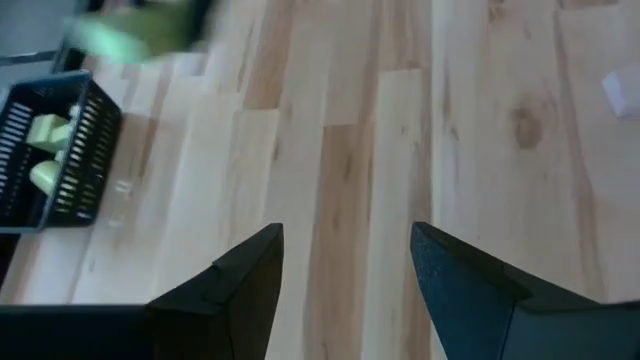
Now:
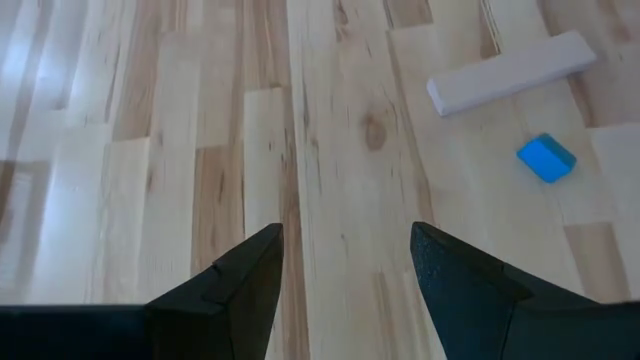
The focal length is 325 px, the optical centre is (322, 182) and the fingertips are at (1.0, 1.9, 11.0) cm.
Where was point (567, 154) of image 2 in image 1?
out of view
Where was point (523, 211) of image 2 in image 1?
out of view
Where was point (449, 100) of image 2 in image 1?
[631, 99]
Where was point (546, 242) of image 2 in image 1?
out of view
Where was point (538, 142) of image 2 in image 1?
out of view
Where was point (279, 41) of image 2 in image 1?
[420, 18]
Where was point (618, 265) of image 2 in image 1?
out of view
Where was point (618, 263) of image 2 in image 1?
out of view
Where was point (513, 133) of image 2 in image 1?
out of view
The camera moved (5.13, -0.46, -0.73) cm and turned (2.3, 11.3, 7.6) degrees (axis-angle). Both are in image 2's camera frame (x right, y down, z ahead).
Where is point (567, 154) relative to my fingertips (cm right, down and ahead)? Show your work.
Match in image 1: out of view, so can't triangulate
Depth by eye ≈ 22.7 cm
Right of the camera ≈ 17.3 cm
Down from the camera ≈ -2.0 cm
Offset = (right, down, depth) − fingertips = (17.3, -2.0, 22.7) − (1.0, 1.9, 11.0) = (16.3, -3.9, 11.7) cm
Would closing now pinch that exact spot? no
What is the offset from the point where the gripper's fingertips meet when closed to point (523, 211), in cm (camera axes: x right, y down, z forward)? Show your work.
Match in image 1: out of view, so can't triangulate
Depth by eye ≈ 22.9 cm
Right of the camera = (x − centre x) × depth ÷ focal length = (523 − 322) × 22.9 ÷ 325 = 14.2 cm
Down from the camera = (y − centre y) × depth ÷ focal length = (211 − 182) × 22.9 ÷ 325 = 2.0 cm
Offset = (right, down, depth) − fingertips = (14.2, 2.0, 22.9) − (1.0, 1.9, 11.0) = (13.2, 0.1, 11.9) cm
Would closing now pinch that exact spot? no
